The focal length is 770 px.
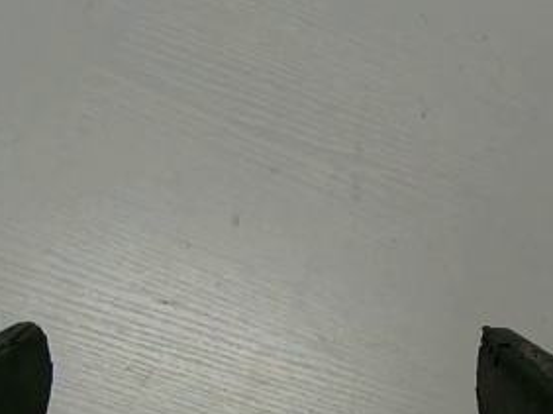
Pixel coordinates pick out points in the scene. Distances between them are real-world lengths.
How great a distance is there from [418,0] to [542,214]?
136 millimetres

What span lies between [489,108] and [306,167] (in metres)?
0.114

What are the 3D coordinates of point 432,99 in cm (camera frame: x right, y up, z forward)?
(8.3, 5.7, 41.4)

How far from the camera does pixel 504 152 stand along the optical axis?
1.366 ft

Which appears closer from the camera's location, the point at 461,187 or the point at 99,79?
the point at 99,79

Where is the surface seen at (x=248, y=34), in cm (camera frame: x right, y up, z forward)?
(-1.4, 8.7, 39.7)

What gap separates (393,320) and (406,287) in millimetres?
19

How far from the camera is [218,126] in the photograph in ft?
1.232

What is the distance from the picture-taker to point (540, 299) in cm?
39.2

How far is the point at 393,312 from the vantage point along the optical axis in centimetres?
36.8

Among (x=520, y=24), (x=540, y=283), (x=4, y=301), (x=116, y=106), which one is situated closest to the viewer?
(x=4, y=301)

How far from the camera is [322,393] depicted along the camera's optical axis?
0.346 metres

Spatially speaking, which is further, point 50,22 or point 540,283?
point 540,283

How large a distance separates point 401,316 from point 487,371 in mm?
232

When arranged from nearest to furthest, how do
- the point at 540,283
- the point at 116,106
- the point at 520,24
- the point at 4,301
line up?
the point at 4,301 → the point at 116,106 → the point at 540,283 → the point at 520,24

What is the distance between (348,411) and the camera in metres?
0.346

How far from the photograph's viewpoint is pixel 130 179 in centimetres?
35.5

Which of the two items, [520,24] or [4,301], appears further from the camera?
[520,24]

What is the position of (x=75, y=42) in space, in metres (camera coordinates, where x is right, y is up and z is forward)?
(-0.095, 0.077, 0.371)

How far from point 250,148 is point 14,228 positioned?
0.115 metres

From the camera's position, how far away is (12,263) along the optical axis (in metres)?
0.329

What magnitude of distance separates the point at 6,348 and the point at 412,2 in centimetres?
35.4

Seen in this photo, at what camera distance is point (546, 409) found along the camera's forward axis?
105 millimetres
